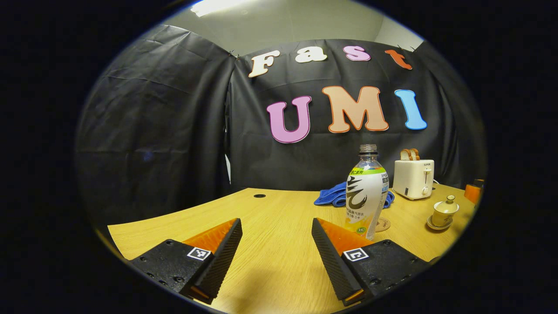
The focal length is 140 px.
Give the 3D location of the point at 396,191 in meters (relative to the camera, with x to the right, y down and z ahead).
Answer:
(0.551, 0.173, 0.481)

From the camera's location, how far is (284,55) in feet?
2.81

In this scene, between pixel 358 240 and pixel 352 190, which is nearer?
pixel 358 240

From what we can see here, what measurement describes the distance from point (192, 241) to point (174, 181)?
27.80 inches

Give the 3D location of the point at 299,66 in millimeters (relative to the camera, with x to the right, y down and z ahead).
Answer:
(138, -763, 797)

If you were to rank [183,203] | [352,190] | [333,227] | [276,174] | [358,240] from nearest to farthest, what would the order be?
[358,240]
[333,227]
[352,190]
[183,203]
[276,174]

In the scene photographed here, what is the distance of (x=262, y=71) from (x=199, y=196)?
1133 millimetres

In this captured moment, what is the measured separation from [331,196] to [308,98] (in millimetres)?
659

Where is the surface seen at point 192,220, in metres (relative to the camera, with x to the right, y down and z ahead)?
(-0.259, 0.205, 0.316)

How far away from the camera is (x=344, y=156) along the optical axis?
73.2 centimetres

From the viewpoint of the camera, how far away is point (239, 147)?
2.871 ft

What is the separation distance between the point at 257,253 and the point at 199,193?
66.2 centimetres

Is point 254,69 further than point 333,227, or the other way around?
point 254,69

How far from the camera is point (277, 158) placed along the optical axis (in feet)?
2.89

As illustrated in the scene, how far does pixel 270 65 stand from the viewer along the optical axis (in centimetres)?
89.7

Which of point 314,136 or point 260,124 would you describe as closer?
point 314,136

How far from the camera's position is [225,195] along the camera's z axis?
83.7cm

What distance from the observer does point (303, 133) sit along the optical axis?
81.2 centimetres

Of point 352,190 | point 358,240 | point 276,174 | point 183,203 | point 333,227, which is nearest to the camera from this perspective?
point 358,240

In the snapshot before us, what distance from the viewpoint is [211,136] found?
0.80 m

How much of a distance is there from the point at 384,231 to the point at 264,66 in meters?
1.34

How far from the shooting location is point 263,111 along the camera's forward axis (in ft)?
3.03

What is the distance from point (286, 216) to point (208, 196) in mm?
582
